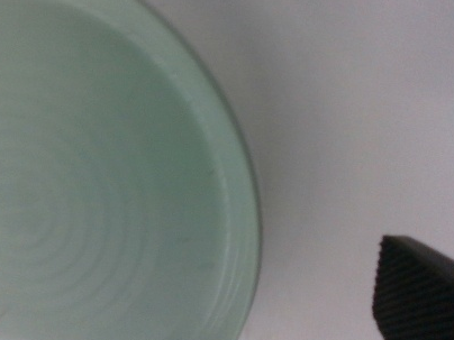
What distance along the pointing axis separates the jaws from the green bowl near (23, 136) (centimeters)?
In the gripper's forward direction, the gap from the tips to the green bowl near (23, 136) measures 8.0 centimeters.

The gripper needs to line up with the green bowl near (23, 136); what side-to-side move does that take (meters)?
The left/right gap between the gripper fingers and the green bowl near (23, 136) measures 0.059 meters left.

